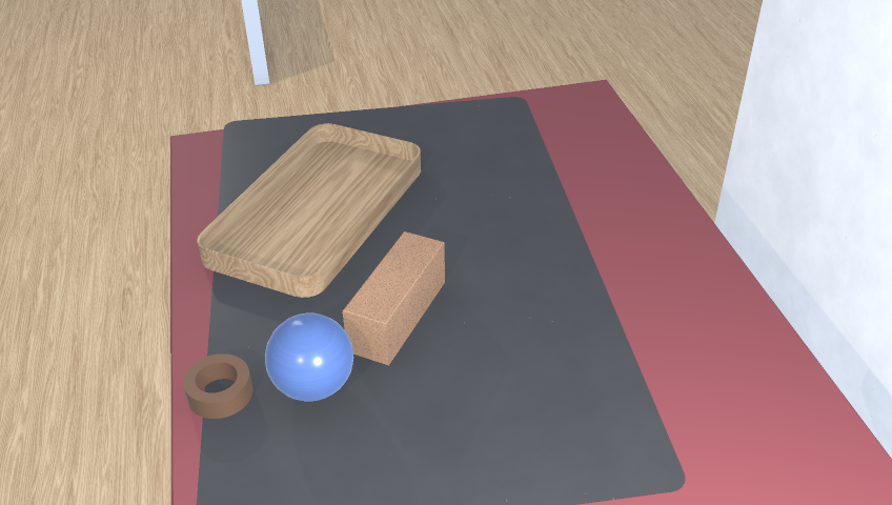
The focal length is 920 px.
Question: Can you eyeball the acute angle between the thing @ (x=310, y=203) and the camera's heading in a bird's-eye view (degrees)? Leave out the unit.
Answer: 25

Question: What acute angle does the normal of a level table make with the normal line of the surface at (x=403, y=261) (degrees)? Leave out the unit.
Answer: 0

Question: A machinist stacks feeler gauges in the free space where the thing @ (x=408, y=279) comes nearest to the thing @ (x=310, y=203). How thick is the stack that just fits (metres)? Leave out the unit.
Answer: 0.055

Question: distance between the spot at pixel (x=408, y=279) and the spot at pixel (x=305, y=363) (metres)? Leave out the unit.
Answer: 0.123

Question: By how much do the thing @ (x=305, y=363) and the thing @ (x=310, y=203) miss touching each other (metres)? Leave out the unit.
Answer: 0.073

